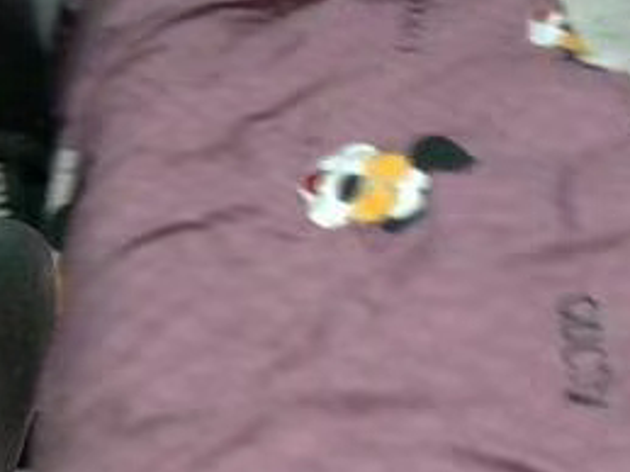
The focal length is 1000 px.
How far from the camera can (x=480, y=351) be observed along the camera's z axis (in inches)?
22.13

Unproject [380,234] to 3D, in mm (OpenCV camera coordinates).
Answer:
(45, -1, 673)

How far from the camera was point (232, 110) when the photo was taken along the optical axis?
0.83 metres

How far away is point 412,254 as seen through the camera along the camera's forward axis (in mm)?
649

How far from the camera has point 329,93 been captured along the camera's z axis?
845 millimetres

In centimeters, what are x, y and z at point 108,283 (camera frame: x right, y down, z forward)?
(-13.9, 3.2, 66.7)

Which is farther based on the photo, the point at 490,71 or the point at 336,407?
the point at 490,71

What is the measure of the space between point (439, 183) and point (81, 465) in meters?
0.33

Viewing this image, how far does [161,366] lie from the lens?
22.48 inches

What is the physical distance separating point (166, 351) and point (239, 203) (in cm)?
16.4

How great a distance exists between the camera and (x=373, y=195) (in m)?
0.71

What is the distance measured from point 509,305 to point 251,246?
0.594 feet

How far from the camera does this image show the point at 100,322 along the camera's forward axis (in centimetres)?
63.3

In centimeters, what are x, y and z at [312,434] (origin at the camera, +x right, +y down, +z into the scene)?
(-0.1, 10.2, 51.3)

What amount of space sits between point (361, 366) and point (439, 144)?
26.2cm

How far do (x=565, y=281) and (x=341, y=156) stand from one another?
0.714ft

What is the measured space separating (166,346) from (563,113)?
1.274 feet

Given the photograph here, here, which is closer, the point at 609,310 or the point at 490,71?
the point at 609,310

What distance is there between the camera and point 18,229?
3.88 inches

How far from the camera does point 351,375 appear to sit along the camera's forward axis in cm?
54.9
